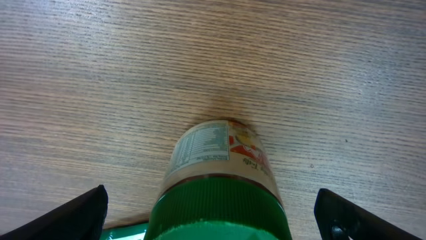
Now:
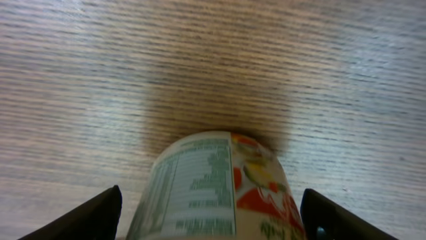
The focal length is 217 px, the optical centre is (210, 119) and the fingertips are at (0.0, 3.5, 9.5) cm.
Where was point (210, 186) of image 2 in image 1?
[214, 143]
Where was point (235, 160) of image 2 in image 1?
[230, 132]
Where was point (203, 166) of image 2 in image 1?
[210, 135]
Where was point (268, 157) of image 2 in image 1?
[252, 134]
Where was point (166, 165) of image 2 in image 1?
[187, 138]
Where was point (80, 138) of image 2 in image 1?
[125, 127]
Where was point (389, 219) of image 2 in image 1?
[349, 192]
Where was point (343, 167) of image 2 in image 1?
[308, 148]
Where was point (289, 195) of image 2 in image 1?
[264, 155]
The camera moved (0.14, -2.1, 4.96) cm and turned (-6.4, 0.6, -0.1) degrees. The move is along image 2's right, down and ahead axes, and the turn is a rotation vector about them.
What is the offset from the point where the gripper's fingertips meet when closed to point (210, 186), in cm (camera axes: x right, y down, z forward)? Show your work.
Same point in image 1: (214, 143)
Lens distortion: small
Corrected for the turn = (214, 143) rotated by (6.4, -0.6, 0.1) degrees = (212, 119)
Parallax in y = 119 - 186 = -67 px
Pixels from centre = 119 - 119 = 0 px
Depth = (focal length · move down - pixels from centre · move ahead) / parallax = (217 · (-2.1) - 0 · 4.96) / (-67) = (-455.7 - 0) / (-67) = -455.7 / (-67) = 6.8 cm
Right of the camera = (x - centre x) · depth / focal length = (210 - 210) · 6.8 / 217 = 0.0 cm
Down from the camera = (y - centre y) · depth / focal length = (186 - 119) · 6.8 / 217 = 2.1 cm
Offset = (right, down, depth) - fingertips = (0.0, 2.1, 6.8) - (0.0, 3.5, 9.5) = (0.0, -1.4, -2.7) cm
Between the fingers? no
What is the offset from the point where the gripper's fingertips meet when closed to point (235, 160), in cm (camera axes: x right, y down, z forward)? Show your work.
Same point in image 1: (230, 132)
Lens distortion: small
Corrected for the turn = (230, 132) rotated by (6.4, -0.6, 0.1) degrees = (228, 108)
Parallax in y = 108 - 160 = -52 px
Pixels from centre = 108 - 119 = -11 px
Depth = (focal length · move down - pixels from centre · move ahead) / parallax = (217 · (-2.1) - (-11) · 4.96) / (-52) = (-455.7 - (-54.56)) / (-52) = -401.14 / (-52) = 7.7 cm
Right of the camera = (x - centre x) · depth / focal length = (235 - 210) · 7.7 / 217 = 0.9 cm
Down from the camera = (y - centre y) · depth / focal length = (160 - 119) · 7.7 / 217 = 1.5 cm
Offset = (right, down, depth) - fingertips = (0.9, 1.5, 7.7) - (0.0, 3.5, 9.5) = (0.9, -2.0, -1.8) cm
Between the fingers? no
